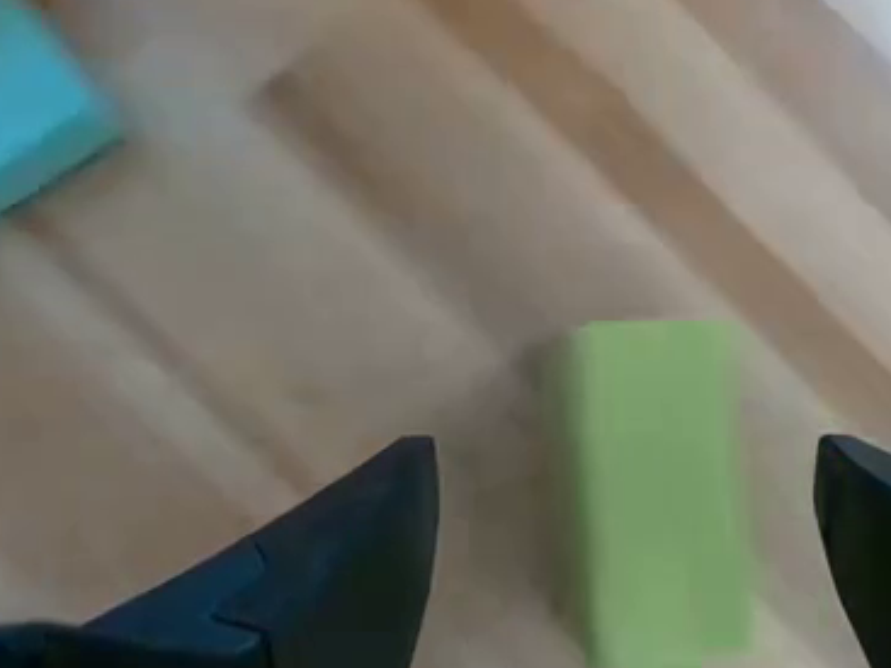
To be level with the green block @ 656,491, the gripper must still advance 0.9 in.
